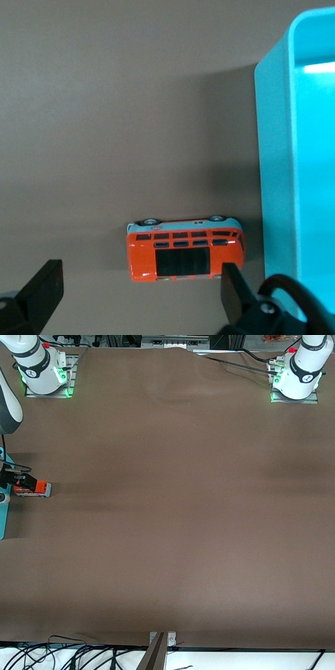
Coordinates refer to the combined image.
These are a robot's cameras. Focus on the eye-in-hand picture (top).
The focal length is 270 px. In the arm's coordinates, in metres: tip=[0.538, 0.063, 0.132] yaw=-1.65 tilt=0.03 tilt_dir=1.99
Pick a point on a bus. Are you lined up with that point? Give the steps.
Bus: at (185, 253)
Going straight down, the gripper lands at: (153, 207)
Gap right in the picture ≈ 0.031 m
Gap up in the picture ≈ -0.030 m
Picture right, in the arm's axes = (cos(yaw), sin(yaw)) = (cos(-1.65), sin(-1.65)) = (-0.079, -0.997)
Picture up, in the arm's axes = (-sin(yaw), cos(yaw)) = (0.997, -0.079)
Move = gap right × picture right + gap up × picture up = 0.031 × (-0.079, -0.997) + (-0.030) × (0.997, -0.079) = (-0.032, -0.029) m
New position = tip + move = (0.538, 0.063) + (-0.032, -0.029) = (0.506, 0.034) m
Distance to move = √((-0.032)² + (-0.029)²) = 0.043 m
Lined up (within 0.02 m)? 0.043 ≥ 0.02, so no
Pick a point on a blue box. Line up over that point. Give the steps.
Blue box: at (275, 168)
Going straight down, the gripper lands at: (153, 207)
Gap right in the picture ≈ 0.106 m
Gap up in the picture ≈ 0.051 m
Picture right, in the arm's axes = (cos(yaw), sin(yaw)) = (cos(-1.65), sin(-1.65)) = (-0.079, -0.997)
Picture up, in the arm's axes = (-sin(yaw), cos(yaw)) = (0.997, -0.079)
Move = gap right × picture right + gap up × picture up = 0.106 × (-0.079, -0.997) + 0.051 × (0.997, -0.079) = (0.042, -0.110) m
New position = tip + move = (0.538, 0.063) + (0.042, -0.110) = (0.580, -0.047) m
Distance to move = √(0.042² + (-0.110)²) = 0.118 m
Lined up before moving (within 0.02 m)? 0.118 ≥ 0.02, so no
